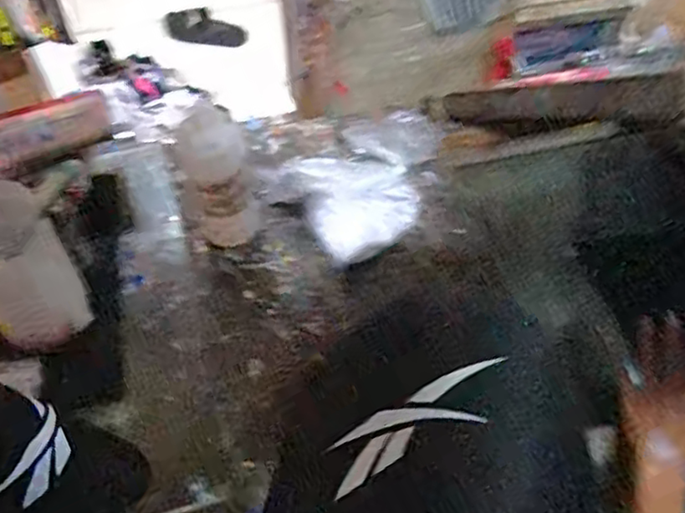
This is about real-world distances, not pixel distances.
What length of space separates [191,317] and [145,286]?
0.08 metres

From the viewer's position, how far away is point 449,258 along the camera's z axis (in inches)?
35.21

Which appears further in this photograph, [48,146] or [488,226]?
[488,226]

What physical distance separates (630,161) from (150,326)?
81.4cm

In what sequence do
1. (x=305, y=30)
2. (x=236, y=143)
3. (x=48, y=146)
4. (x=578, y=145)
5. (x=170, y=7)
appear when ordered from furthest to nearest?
1. (x=170, y=7)
2. (x=578, y=145)
3. (x=305, y=30)
4. (x=48, y=146)
5. (x=236, y=143)

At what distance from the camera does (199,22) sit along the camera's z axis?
198.4 centimetres

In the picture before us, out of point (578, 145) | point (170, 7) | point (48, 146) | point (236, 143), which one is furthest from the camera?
point (170, 7)

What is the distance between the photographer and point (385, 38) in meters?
1.04

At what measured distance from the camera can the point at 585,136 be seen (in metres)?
1.12

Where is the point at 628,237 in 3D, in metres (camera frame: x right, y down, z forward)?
(0.476, -0.031, 1.087)

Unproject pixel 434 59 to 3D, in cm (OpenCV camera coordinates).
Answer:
(15.7, -33.6, 111.4)

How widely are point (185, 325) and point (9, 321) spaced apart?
0.707ft

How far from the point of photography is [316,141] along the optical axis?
3.403ft

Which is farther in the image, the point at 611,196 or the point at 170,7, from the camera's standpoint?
the point at 170,7

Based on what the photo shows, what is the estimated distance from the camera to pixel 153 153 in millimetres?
1035

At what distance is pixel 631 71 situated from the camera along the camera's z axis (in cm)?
106.1

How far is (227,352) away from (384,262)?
0.24 meters

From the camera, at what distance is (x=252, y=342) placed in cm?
87.3

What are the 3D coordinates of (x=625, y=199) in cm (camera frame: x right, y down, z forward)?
(47.3, -9.6, 109.2)

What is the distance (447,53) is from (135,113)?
578 mm

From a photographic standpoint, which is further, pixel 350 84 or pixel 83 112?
pixel 350 84

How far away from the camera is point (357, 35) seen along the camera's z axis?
3.357 feet

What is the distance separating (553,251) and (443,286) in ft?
1.08
